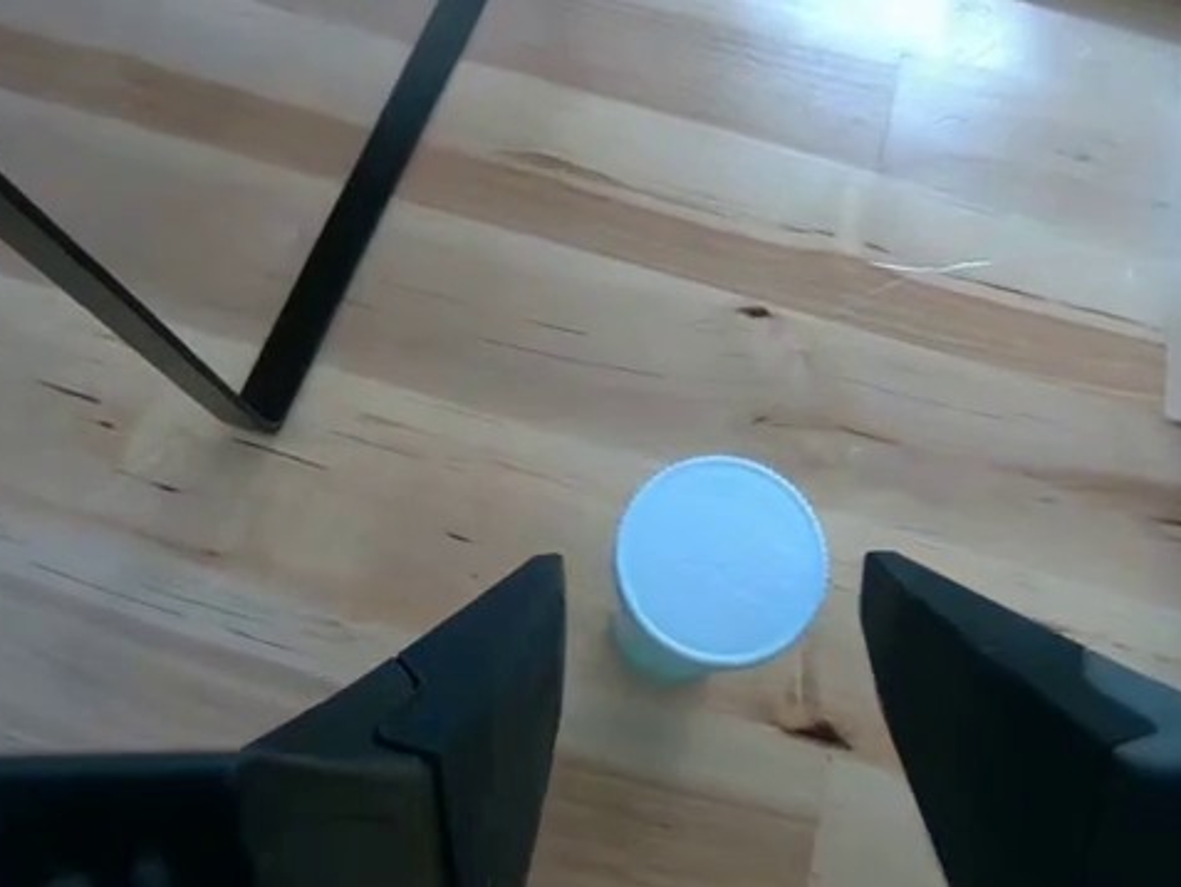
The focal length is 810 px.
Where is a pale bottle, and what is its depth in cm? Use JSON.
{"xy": [719, 566], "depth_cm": 9.8}
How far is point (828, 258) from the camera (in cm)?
19.1
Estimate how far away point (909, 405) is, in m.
0.180
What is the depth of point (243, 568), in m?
0.153
